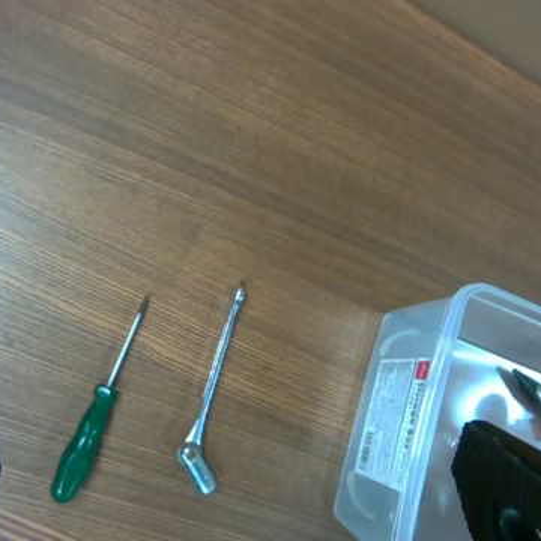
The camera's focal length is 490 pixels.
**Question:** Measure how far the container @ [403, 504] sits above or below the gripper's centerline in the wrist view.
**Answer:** Down 15.8 cm

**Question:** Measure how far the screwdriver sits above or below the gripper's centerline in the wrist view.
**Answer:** Down 17.0 cm

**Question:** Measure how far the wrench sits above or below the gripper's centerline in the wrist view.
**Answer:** Down 18.5 cm

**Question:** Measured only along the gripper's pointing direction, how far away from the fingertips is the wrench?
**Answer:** 17.0 cm

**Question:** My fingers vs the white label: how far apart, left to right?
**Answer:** Right 10.7 cm

